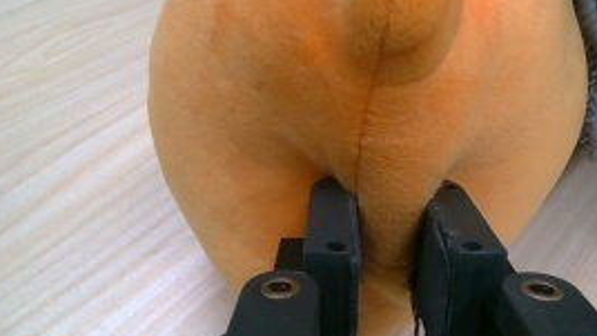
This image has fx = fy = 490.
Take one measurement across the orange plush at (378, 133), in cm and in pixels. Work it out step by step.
True size ≈ 9.4 cm
Edge pixels: (154, 133), (578, 133)
Size in pixels = 578 − 154 = 424 px
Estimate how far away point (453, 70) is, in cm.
7.7
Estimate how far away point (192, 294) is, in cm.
16.1
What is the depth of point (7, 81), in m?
0.222
